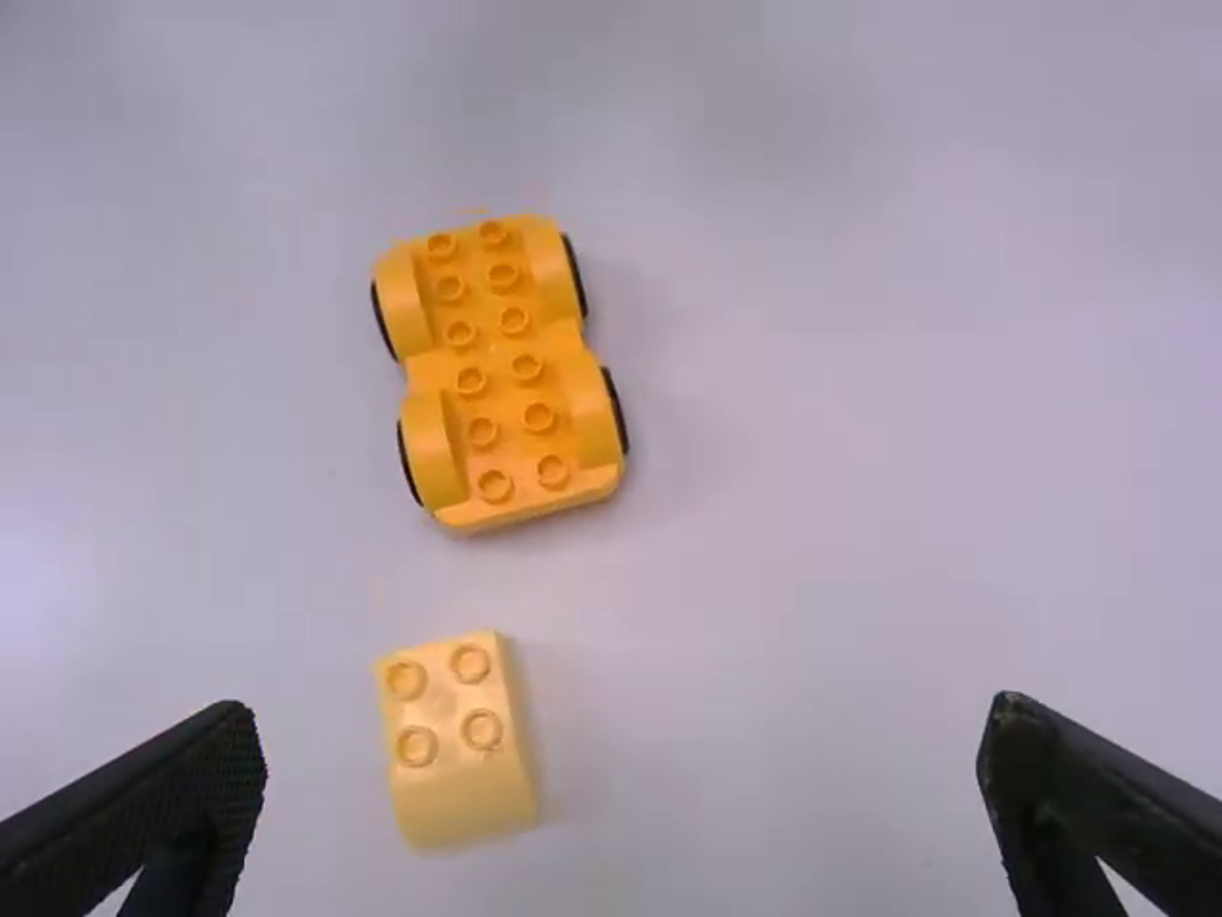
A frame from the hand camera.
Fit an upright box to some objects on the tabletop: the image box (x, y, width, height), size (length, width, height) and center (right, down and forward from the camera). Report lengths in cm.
- yellow toy block: [374, 630, 164, 220]; [4.6, 3.2, 2.3]; [-3.7, 7.0, 18.6] cm
- yellow toy block: [372, 216, 256, 313]; [9.2, 5.7, 3.3]; [-3.3, -2.5, 21.8] cm

